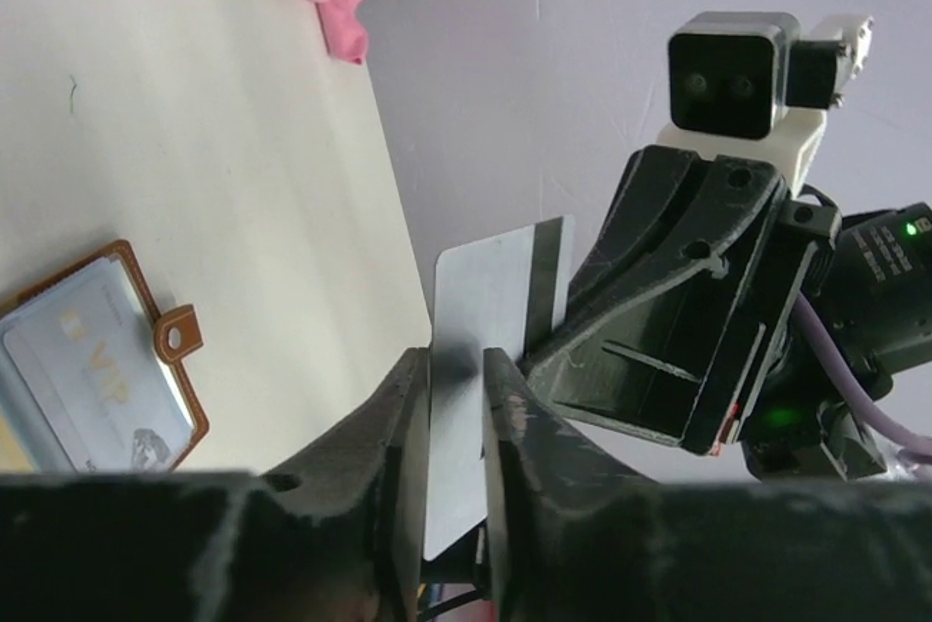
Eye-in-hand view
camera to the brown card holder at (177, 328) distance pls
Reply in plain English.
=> It's roughly 279 mm from the lens.
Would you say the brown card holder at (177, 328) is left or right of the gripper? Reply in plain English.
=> Left, that's it.
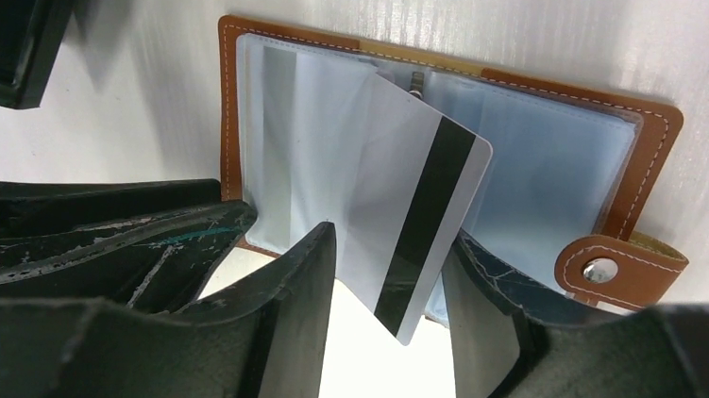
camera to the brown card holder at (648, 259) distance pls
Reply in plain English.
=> It's roughly 123 mm from the lens.
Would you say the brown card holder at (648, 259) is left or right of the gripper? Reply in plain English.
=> Right, that's it.
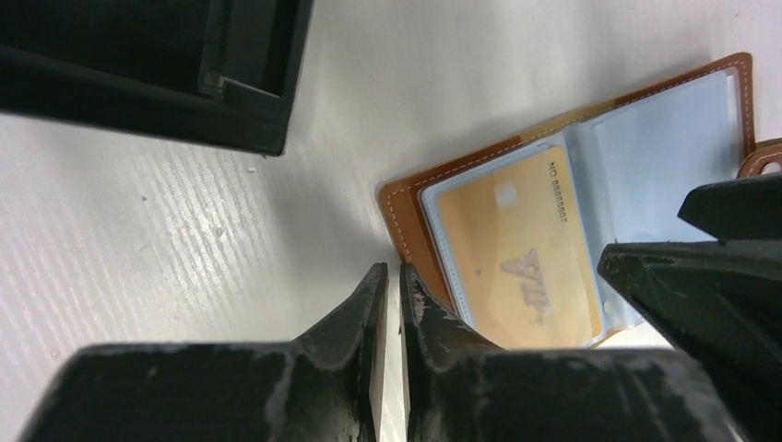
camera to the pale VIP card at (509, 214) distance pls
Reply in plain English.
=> It's roughly 147 mm from the lens.
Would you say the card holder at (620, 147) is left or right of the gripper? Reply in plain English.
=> Right, that's it.
